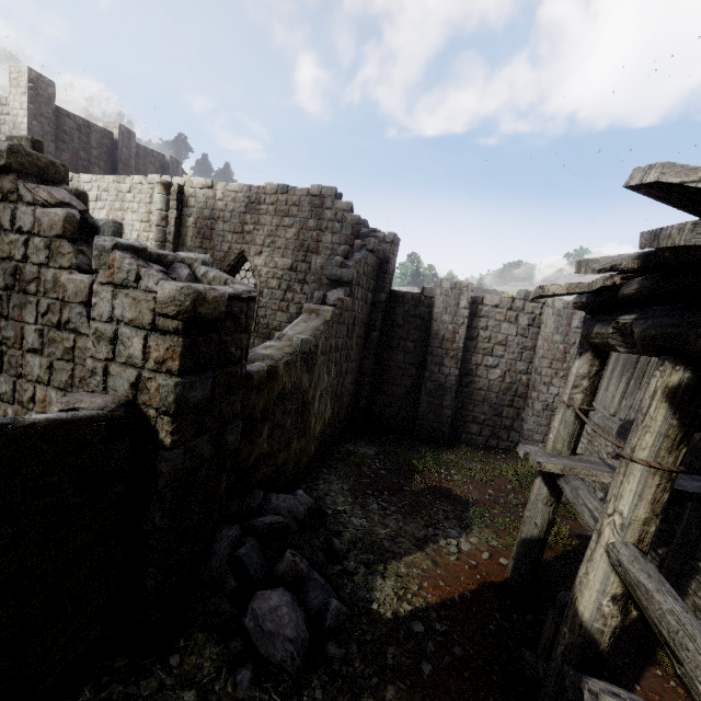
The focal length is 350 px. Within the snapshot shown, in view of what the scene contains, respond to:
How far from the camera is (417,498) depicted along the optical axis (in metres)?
9.02

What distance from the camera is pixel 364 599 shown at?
5.52 m

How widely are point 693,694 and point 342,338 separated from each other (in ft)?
29.9

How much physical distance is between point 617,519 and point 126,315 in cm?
558

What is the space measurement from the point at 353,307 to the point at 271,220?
608 centimetres

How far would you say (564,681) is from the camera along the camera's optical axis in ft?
12.1

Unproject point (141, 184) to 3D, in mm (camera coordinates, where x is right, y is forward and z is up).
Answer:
(-9516, 15984, 7568)

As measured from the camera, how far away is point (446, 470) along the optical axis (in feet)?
36.9

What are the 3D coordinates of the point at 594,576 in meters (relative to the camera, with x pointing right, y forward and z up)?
(2.48, 3.56, -2.30)

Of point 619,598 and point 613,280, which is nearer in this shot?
point 619,598

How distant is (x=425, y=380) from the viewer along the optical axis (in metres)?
13.9

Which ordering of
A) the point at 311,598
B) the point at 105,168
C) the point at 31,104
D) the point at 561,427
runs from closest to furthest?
1. the point at 311,598
2. the point at 561,427
3. the point at 31,104
4. the point at 105,168

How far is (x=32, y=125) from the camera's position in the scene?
18.1 meters

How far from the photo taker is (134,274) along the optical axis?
12.8 feet

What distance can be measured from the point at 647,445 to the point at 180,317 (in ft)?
15.7

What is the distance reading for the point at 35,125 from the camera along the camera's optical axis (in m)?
18.2

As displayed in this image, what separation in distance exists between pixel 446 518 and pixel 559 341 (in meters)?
8.83

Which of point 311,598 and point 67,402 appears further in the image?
point 311,598

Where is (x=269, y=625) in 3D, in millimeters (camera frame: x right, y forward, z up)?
(-1016, 4422, -3475)

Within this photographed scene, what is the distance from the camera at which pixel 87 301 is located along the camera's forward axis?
4562mm

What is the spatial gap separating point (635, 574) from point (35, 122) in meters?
27.8

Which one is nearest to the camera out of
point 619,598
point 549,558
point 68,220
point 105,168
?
point 619,598

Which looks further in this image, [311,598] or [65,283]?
[311,598]
